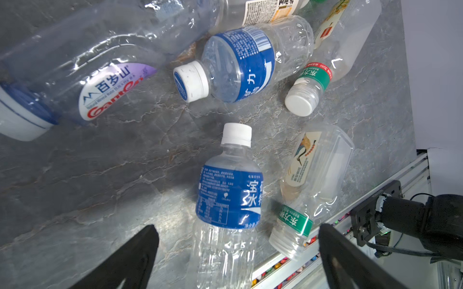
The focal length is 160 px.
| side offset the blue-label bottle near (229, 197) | left by 0.3 centimetres |
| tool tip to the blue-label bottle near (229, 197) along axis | 4.3 centimetres |
